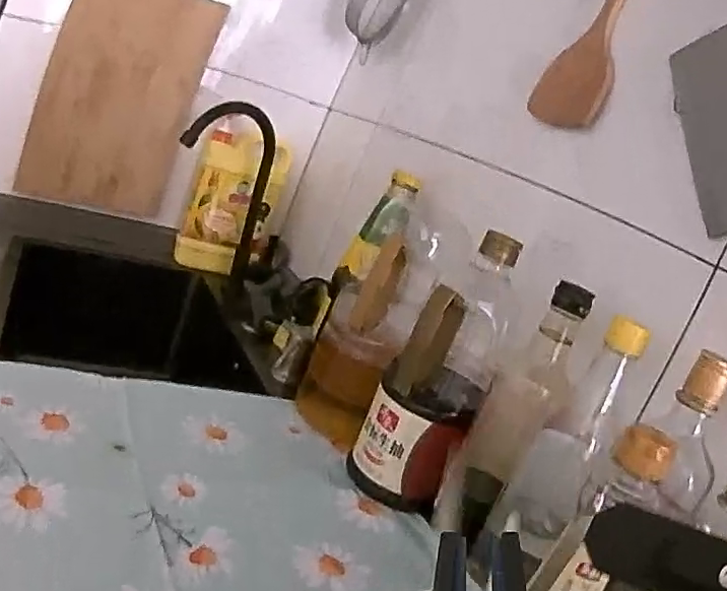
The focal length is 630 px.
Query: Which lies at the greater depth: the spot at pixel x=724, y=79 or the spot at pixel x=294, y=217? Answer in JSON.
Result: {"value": "spot at pixel x=294, y=217"}
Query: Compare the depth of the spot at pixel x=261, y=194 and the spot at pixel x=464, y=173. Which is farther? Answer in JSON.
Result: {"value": "spot at pixel x=261, y=194"}
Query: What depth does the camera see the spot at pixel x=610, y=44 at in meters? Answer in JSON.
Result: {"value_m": 0.554}
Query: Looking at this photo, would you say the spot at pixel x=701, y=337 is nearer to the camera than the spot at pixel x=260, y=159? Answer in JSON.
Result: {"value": true}
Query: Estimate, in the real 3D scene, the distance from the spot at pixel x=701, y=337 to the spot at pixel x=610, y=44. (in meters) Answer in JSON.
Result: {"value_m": 0.316}
